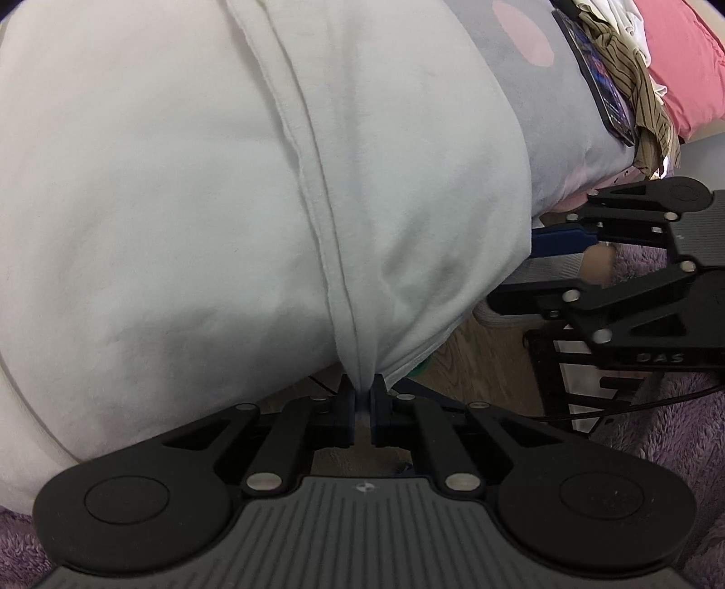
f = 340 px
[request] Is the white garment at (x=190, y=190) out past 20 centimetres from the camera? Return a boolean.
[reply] false
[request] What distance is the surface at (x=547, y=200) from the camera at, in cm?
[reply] about 18.2 centimetres
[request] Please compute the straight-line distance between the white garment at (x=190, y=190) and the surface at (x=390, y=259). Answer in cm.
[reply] about 6.9 centimetres
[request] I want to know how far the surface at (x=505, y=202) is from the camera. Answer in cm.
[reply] about 14.0 centimetres
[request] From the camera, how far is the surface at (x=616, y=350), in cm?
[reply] about 12.0 centimetres
